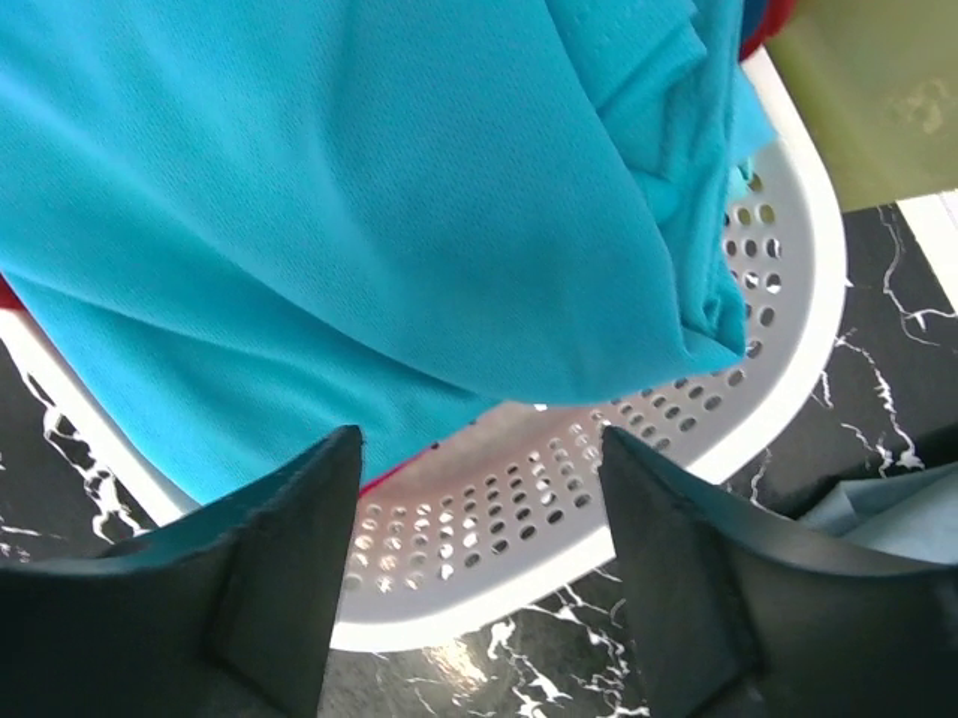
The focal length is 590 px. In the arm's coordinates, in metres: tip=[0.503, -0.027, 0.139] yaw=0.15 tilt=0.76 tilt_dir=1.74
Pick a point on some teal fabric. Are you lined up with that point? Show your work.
Teal fabric: pixel (294, 220)
Where the gripper would land, going straight down: (481, 417)
Gap right in the image ≈ -0.043 m
Gap up in the image ≈ 0.055 m
Image right, in the arm's axes = (cos(yaw), sin(yaw)) = (cos(0.15), sin(0.15)) = (0.989, 0.149)
Image up, in the arm's axes = (-sin(yaw), cos(yaw)) = (-0.149, 0.989)
Move = gap right × image right + gap up × image up = -0.043 × (0.989, 0.149) + 0.055 × (-0.149, 0.989) = (-0.051, 0.048) m
New position = tip + move = (0.503, -0.027) + (-0.051, 0.048) = (0.452, 0.021) m
Length of the move = √((-0.051)² + 0.048²) = 0.070 m
Lined up (within 0.02 m)? 0.070 ≥ 0.02, so no
